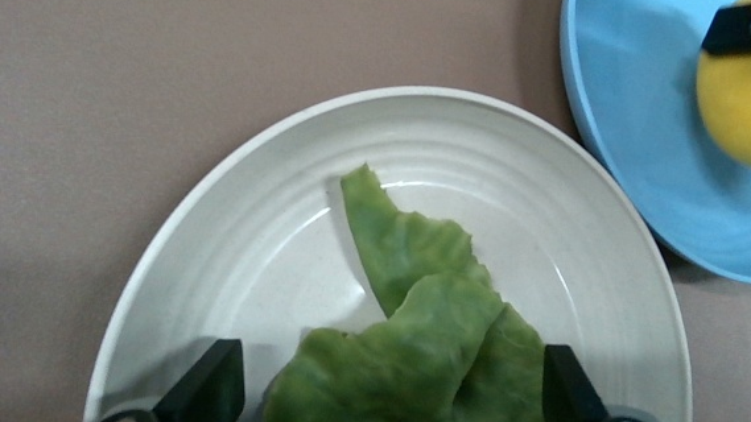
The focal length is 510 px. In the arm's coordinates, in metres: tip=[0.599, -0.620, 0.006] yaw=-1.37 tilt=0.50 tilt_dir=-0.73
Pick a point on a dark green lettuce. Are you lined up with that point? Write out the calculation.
Dark green lettuce: at (409, 381)
Spot straight below the gripper: (394, 369)
Offset right in the image ≈ 0.001 m
Offset up in the image ≈ -0.002 m
Image right, in the arm's axes = (cos(yaw), sin(yaw)) = (cos(-1.37), sin(-1.37)) = (0.199, -0.980)
Image up, in the arm's axes = (-sin(yaw), cos(yaw)) = (0.980, 0.199)
Move = offset right × image right + offset up × image up = 0.001 × (0.199, -0.980) + (-0.002) × (0.980, 0.199) = (-0.002, -0.001) m
Target = tip + move = (0.599, -0.620) + (-0.002, -0.001) = (0.597, -0.621) m
Length of the move = √((-0.002)² + (-0.001)²) = 0.002 m
Lined up (within 0.02 m)? 0.002 < 0.02, so yes
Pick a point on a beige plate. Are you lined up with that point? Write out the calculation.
Beige plate: at (250, 236)
Spot straight below the gripper: (394, 369)
Offset right in the image ≈ -0.047 m
Offset up in the image ≈ 0.042 m
Image right, in the arm's axes = (cos(yaw), sin(yaw)) = (cos(-1.37), sin(-1.37)) = (0.199, -0.980)
Image up, in the arm's axes = (-sin(yaw), cos(yaw)) = (0.980, 0.199)
Move = offset right × image right + offset up × image up = -0.047 × (0.199, -0.980) + 0.042 × (0.980, 0.199) = (0.032, 0.054) m
Target = tip + move = (0.599, -0.620) + (0.032, 0.054) = (0.631, -0.566) m
Length of the move = √(0.032² + 0.054²) = 0.063 m
Lined up (within 0.02 m)? 0.063 ≥ 0.02, so no
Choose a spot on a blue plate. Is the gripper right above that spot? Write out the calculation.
Blue plate: at (634, 52)
Spot straight below the gripper: (394, 369)
Offset right in the image ≈ 0.124 m
Offset up in the image ≈ 0.134 m
Image right, in the arm's axes = (cos(yaw), sin(yaw)) = (cos(-1.37), sin(-1.37)) = (0.199, -0.980)
Image up, in the arm's axes = (-sin(yaw), cos(yaw)) = (0.980, 0.199)
Move = offset right × image right + offset up × image up = 0.124 × (0.199, -0.980) + 0.134 × (0.980, 0.199) = (0.156, -0.095) m
Target = tip + move = (0.599, -0.620) + (0.156, -0.095) = (0.755, -0.715) m
Length of the move = √(0.156² + (-0.095)²) = 0.183 m
Lined up (within 0.02 m)? 0.183 ≥ 0.02, so no
